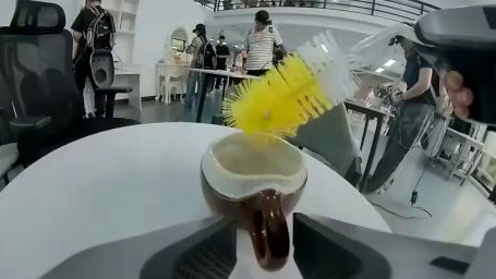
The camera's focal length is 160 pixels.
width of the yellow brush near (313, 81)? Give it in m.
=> 0.056 m
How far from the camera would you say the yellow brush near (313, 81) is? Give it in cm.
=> 12.8 cm
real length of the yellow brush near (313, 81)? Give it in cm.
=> 11.2 cm
